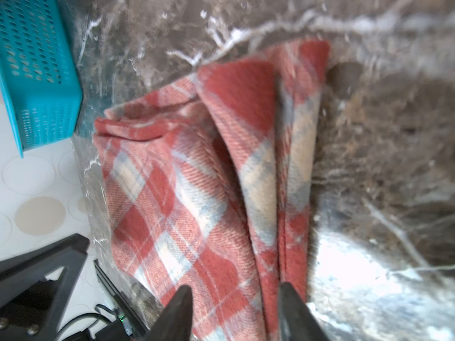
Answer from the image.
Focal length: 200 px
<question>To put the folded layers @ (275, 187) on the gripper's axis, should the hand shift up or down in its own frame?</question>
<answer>Move the gripper up.</answer>
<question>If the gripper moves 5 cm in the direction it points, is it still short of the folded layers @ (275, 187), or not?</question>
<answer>no</answer>
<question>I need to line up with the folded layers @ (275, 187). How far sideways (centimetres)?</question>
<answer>It's 2.2 cm to the right.</answer>
